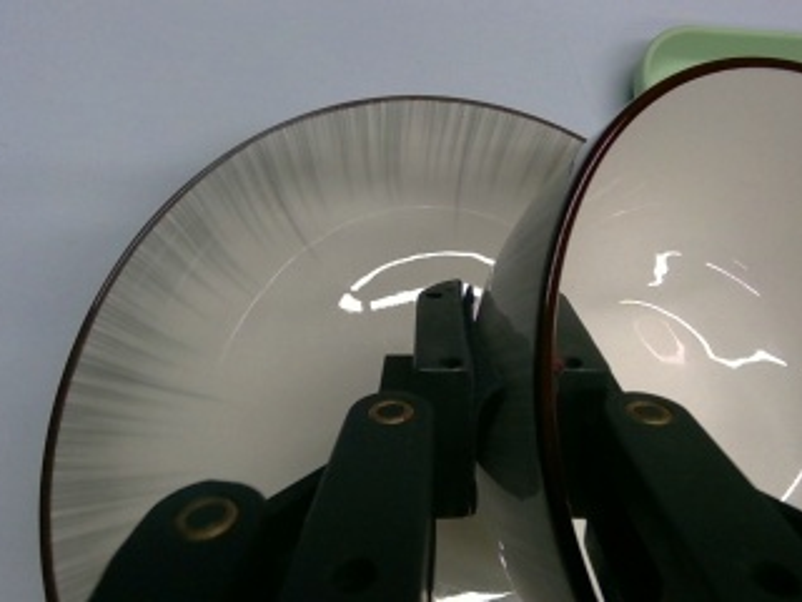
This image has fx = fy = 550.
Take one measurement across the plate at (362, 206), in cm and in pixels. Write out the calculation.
Actual size ≈ 13.8 cm
Edge pixels: (42, 563), (451, 98)
Size in pixels = sqrt((451 - 42)^2 + (563 - 98)^2) = 619 px
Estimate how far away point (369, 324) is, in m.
0.154
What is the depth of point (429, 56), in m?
0.191
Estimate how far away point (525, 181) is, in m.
0.165
